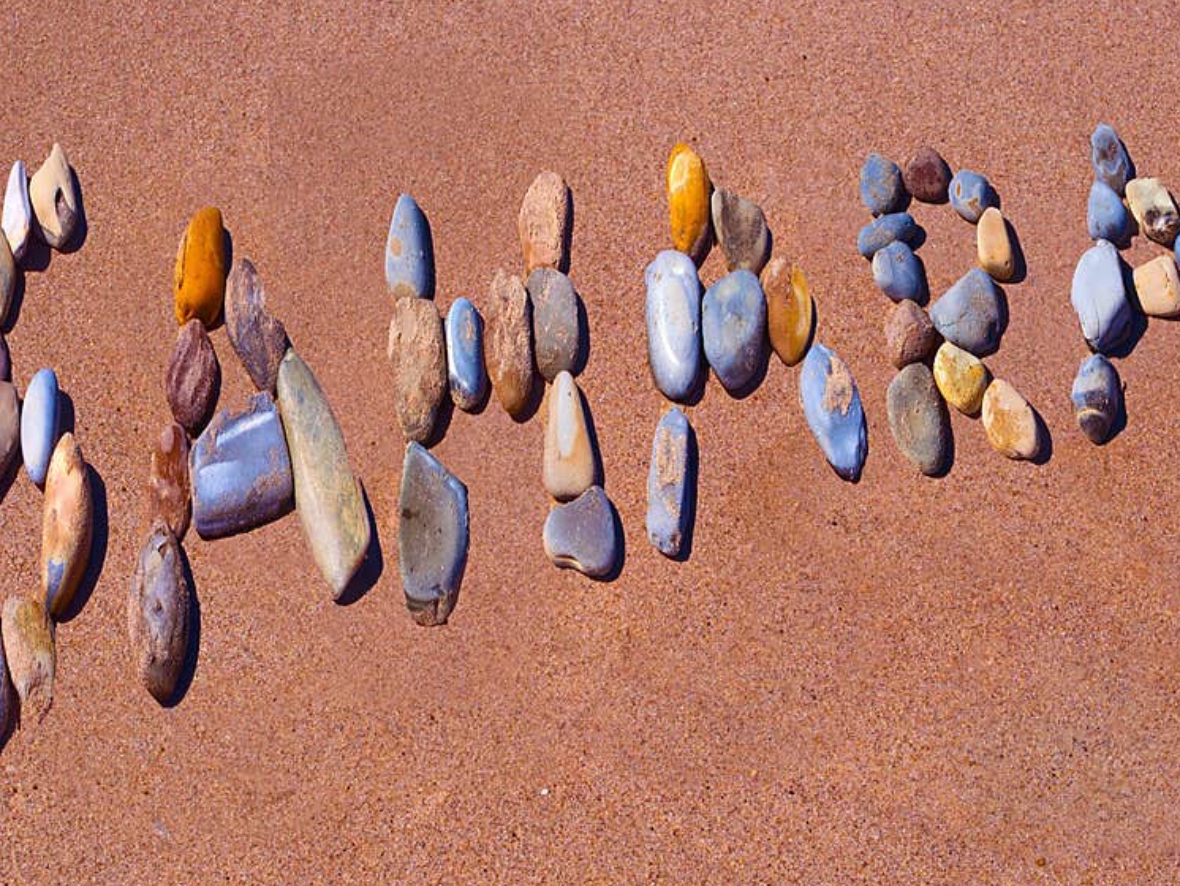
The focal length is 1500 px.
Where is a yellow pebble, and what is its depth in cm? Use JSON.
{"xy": [201, 268], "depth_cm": 51.8}
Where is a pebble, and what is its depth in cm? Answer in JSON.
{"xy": [321, 475], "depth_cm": 49.8}
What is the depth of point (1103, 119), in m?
0.542
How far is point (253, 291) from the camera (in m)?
0.518
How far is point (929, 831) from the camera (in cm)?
47.3
